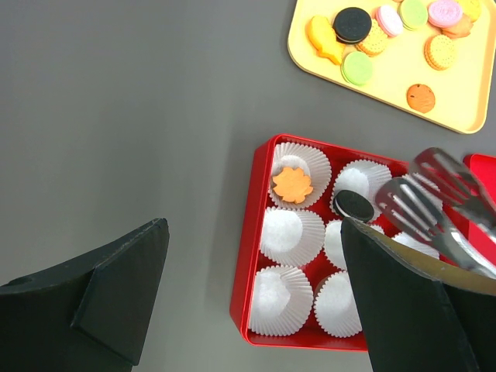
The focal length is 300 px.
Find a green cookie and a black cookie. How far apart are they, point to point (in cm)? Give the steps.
Green cookie: at (357, 69), depth: about 37.9 cm
Black cookie: at (352, 25), depth: about 36.9 cm
Offset in the image plane: about 5.2 cm
Depth offset = 37.9 - 36.9 = 1.0 cm
Distance = sqrt(offset in the image plane^2 + depth offset^2) = sqrt(5.2^2 + 1.0^2) = 5.3 cm
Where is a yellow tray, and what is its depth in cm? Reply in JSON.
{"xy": [460, 88], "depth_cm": 42.9}
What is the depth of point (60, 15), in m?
0.303
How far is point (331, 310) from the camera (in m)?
0.330
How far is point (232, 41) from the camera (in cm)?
34.7
